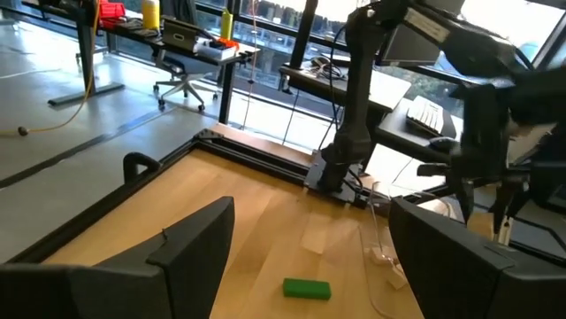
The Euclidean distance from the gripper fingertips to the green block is 396 mm.
